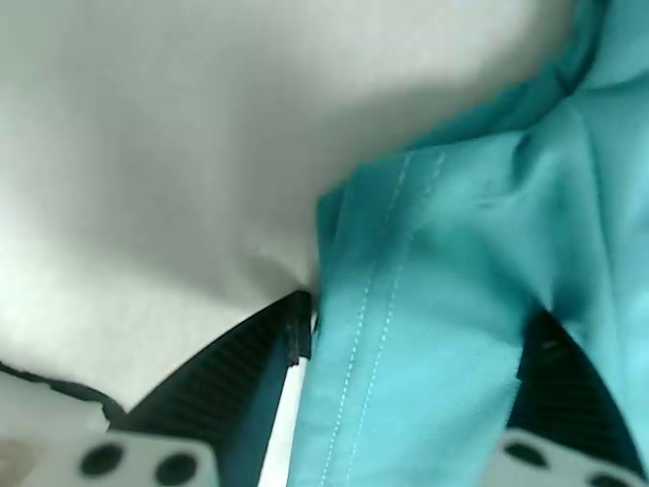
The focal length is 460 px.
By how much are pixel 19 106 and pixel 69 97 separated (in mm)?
12

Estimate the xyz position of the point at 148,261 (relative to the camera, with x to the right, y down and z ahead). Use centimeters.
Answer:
(-4.5, 0.4, 11.2)

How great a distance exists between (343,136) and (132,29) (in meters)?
0.045

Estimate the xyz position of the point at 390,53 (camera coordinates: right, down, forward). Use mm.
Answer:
(11, -36, 87)

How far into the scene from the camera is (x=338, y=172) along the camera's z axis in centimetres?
9.8

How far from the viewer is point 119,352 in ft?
0.416

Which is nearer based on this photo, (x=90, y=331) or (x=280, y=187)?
(x=280, y=187)

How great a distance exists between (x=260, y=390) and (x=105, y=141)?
6.2 centimetres

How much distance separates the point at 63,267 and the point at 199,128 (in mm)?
53

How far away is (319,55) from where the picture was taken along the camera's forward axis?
8.6cm

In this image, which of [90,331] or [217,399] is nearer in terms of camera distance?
[217,399]

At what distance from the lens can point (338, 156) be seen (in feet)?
0.315

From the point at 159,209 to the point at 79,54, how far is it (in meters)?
0.034

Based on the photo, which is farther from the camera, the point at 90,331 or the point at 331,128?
the point at 90,331

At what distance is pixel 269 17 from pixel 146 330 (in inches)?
3.31

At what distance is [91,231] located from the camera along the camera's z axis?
109 millimetres

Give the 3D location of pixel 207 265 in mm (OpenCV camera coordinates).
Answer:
(-30, 5, 111)

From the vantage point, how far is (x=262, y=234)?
0.105m

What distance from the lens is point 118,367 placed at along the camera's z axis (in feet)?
0.425

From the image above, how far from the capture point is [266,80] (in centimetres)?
8.8

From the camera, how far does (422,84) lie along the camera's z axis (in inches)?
3.55
